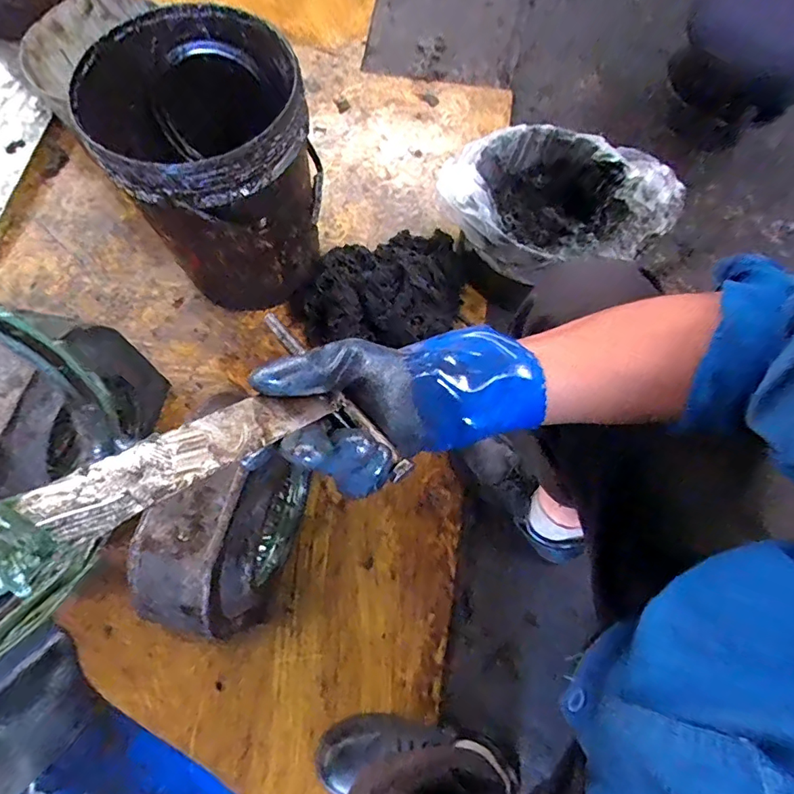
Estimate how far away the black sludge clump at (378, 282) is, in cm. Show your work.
Opposite edges: (294, 315), (463, 274)
Physical size ≈ 34.0 cm
Size in pixels = √((463 - 294)² + (315 - 274)²) = 174 px
Focal length ≈ 500 px
Depth = focal length · physical size / size in pixels = 500 · 34.0 / 174 = 97.7 cm
